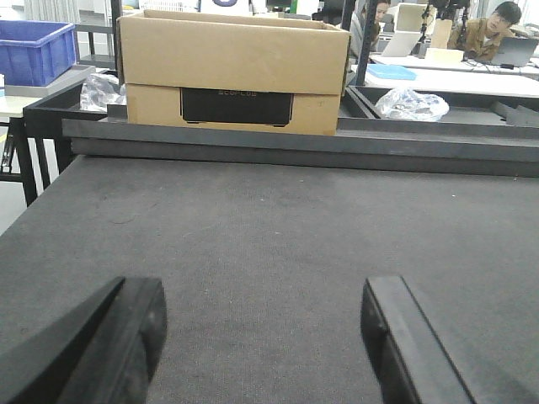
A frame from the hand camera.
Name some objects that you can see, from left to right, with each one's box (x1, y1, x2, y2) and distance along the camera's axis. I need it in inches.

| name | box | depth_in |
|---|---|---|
| blue plastic crate | [0, 20, 76, 87] | 53.9 |
| clear plastic bag | [80, 73, 126, 112] | 54.1 |
| brown cardboard box | [120, 10, 350, 135] | 33.6 |
| clear plastic bag | [376, 88, 450, 121] | 65.7 |

